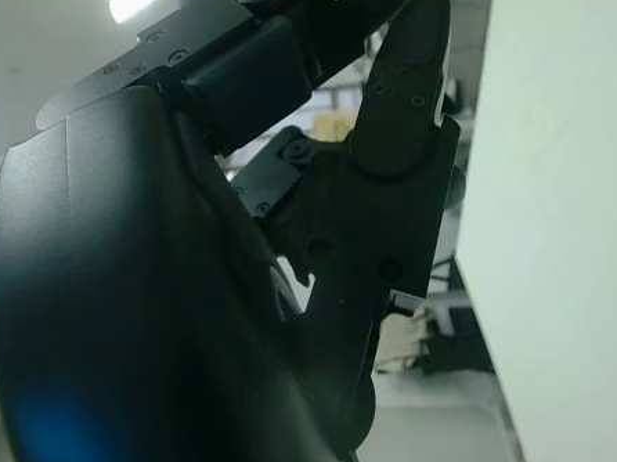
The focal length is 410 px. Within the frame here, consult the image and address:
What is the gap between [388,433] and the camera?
1.571m

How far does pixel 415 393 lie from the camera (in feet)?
5.615

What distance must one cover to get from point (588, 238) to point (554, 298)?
99 millimetres

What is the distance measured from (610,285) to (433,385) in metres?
1.566

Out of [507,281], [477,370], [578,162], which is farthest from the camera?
[477,370]

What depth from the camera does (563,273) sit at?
1.244ft

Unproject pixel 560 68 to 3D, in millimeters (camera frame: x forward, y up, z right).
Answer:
(328, 133, 207)

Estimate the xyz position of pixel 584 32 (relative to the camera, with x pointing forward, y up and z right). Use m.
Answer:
(0.289, 0.144, 0.201)

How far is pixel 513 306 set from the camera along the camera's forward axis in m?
0.513

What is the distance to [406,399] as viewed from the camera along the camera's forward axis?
1695 millimetres

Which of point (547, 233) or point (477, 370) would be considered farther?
point (477, 370)

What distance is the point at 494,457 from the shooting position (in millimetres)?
1471

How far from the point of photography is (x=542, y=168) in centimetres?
38.4

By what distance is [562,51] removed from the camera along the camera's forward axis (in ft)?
1.058

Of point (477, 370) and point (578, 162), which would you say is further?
point (477, 370)

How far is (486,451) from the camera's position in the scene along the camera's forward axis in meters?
1.488

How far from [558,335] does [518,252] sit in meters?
0.100

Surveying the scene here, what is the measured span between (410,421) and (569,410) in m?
1.319

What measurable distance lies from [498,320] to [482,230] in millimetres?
125

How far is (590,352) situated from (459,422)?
1.410m

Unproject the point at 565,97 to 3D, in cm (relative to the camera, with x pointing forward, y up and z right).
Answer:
(33.0, 10.9, 21.0)

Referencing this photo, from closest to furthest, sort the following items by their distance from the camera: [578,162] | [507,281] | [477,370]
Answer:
[578,162] < [507,281] < [477,370]
